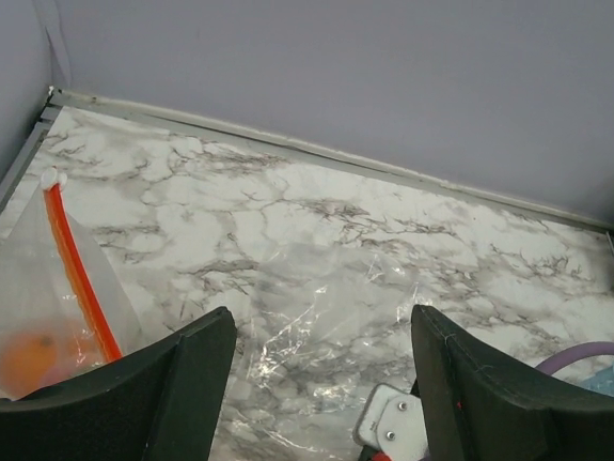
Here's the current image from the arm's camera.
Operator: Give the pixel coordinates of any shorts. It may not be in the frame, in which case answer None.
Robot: None
